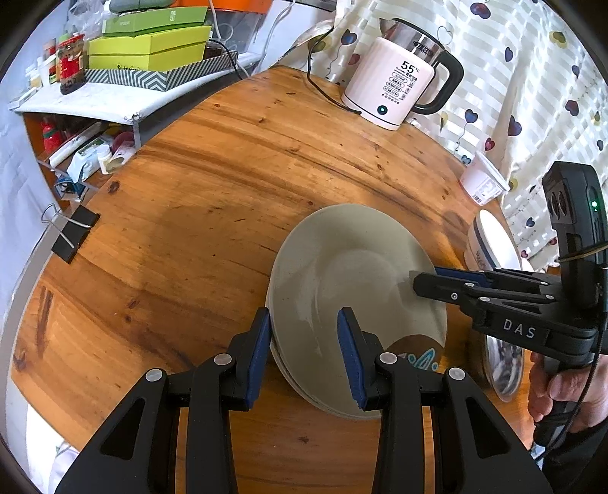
Q: What is the distance between the camera and the white kettle at (395, 83)? Report lengths in centimeters. Roughly is fine.
A: around 32 centimeters
Q: Please report the distance between the lens and the surface at (220, 338). Report lengths in centimeters. Roughly is fine.
A: around 14 centimeters
Q: the grey-green plate at (342, 273) further than 10 centimeters from cam
True or false?
A: true
Q: Could you check if the surface at (477, 337) is closer to the camera than 10 centimeters? True or false?
A: false
Q: What's the distance to the surface at (409, 133) from the camera position? Report lengths in centimeters. Roughly is fine.
A: around 46 centimeters
Q: How distant is the grey-green plate at (342, 273) from the white kettle at (395, 83)? Report lengths in centimeters. Roughly is fine.
A: around 40 centimeters
Q: What's the distance to the surface at (255, 123) from the camera position? Report lengths in centimeters. Roughly is fine.
A: around 26 centimeters
Q: Which of these is closer to the viewer: the surface at (155, 221) or the surface at (267, 161)?
A: the surface at (155, 221)
